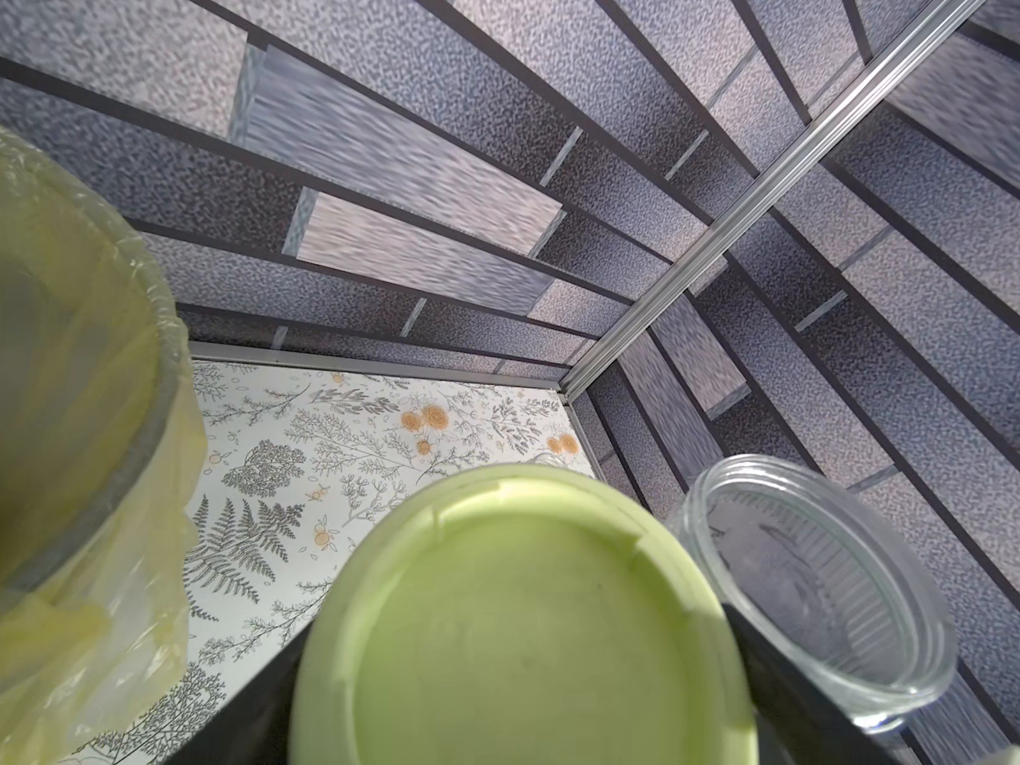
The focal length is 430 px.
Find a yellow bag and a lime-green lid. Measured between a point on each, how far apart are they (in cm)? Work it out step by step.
Yellow bag: pixel (36, 332), depth ≈ 21.0 cm
Lime-green lid: pixel (519, 630), depth ≈ 8.5 cm
Gap across the image ≈ 24.7 cm
Depth gap = 21.0 - 8.5 = 12.5 cm
Distance = √(gap across the image² + depth gap²) = √(24.7² + 12.5²) = 27.7 cm
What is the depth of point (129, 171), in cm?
34.6
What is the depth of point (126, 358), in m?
0.176
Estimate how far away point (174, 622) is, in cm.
16.3
